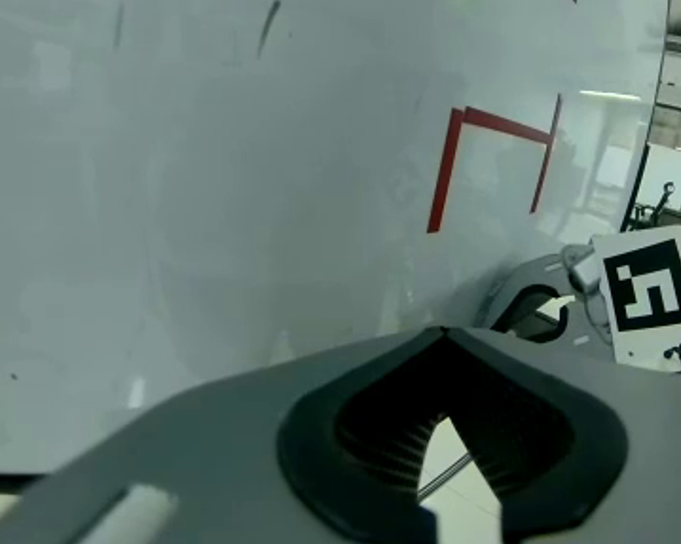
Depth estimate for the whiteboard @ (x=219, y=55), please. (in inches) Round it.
3 in.
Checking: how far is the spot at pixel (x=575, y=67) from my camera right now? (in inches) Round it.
6 in.
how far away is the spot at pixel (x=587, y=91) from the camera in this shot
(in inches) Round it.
7 in.
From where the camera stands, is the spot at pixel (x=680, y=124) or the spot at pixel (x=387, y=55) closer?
The spot at pixel (x=387, y=55).
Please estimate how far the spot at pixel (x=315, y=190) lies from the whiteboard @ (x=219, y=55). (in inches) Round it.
3 in.
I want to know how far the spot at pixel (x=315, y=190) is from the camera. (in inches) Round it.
5 in.
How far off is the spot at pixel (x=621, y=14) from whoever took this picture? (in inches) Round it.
6 in.
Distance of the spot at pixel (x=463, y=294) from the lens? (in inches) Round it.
9 in.
